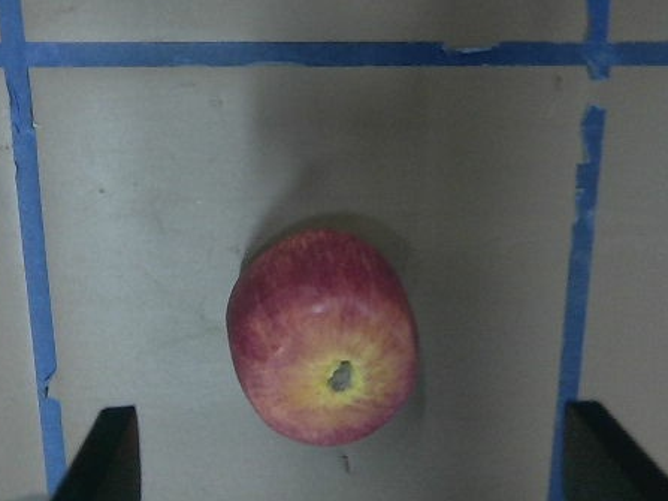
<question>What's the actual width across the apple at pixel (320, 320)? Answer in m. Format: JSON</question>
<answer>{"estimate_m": 0.070}</answer>
